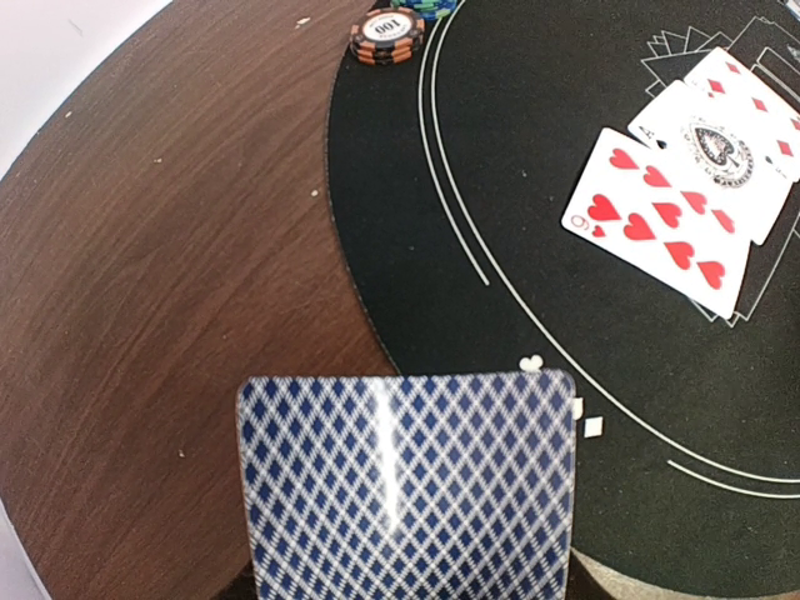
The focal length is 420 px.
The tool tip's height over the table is 51 millimeters.
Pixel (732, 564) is 0 millimeters above the table.
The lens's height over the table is 154 millimeters.
